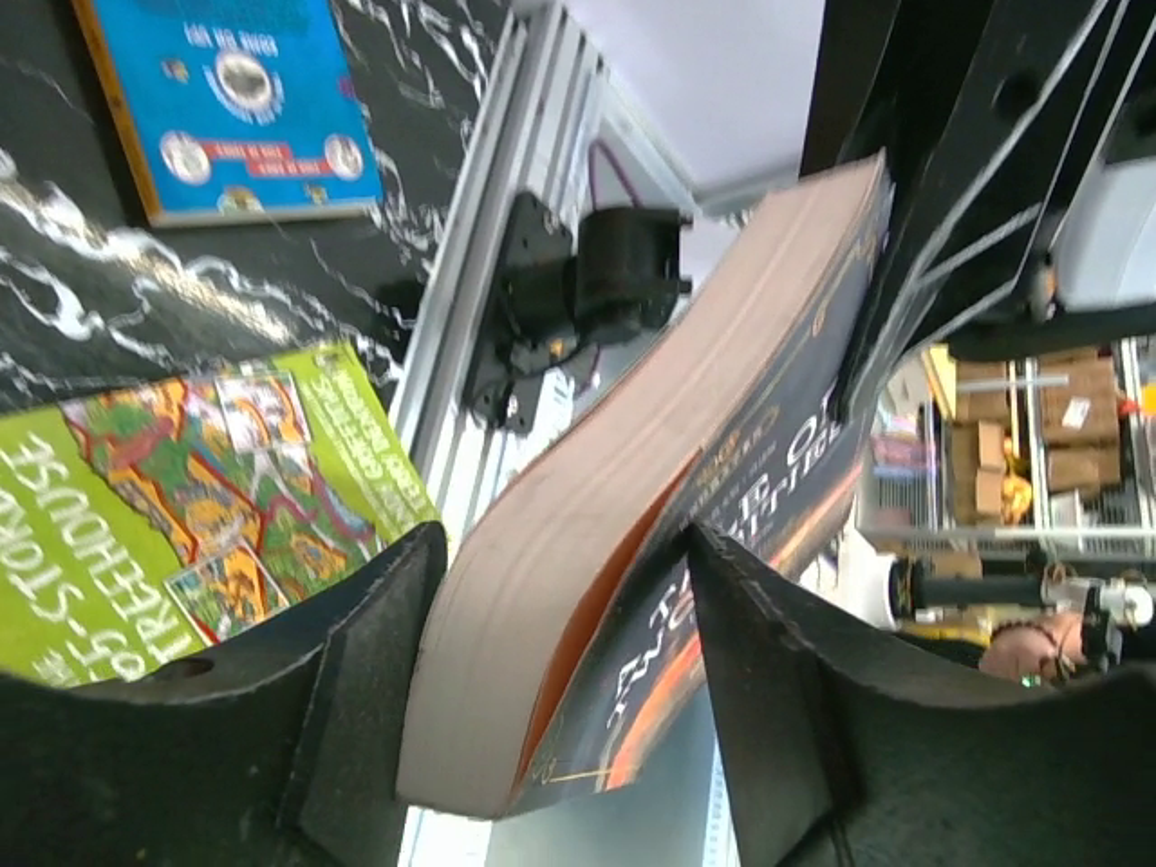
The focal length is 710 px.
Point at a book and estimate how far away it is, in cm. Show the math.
Position in the image: (235, 107)
Edge pixels: (114, 114), (356, 99)
Apparent span = √((356 - 114)² + (114 - 99)²) = 242 px
Physical span ≈ 13.3 cm
Distance from the camera = focal length × physical span / apparent span = 710 × 13.3 / 242 = 39.0 cm
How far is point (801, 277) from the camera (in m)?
0.138
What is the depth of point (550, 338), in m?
0.537
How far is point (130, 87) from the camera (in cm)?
33.3
